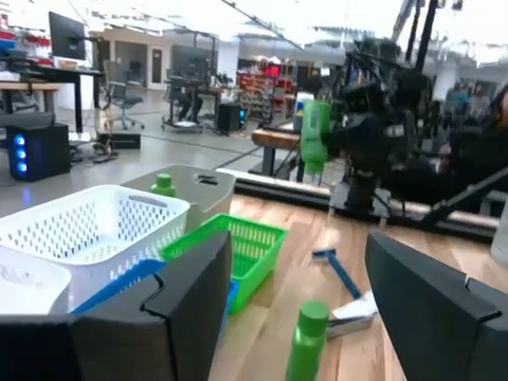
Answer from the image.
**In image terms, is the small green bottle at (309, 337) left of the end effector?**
no

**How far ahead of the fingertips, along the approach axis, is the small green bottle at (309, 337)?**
4.2 inches

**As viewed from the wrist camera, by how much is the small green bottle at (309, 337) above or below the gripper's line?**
5.2 inches down

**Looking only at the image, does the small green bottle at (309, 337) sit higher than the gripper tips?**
no

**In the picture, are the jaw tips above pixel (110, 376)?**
yes

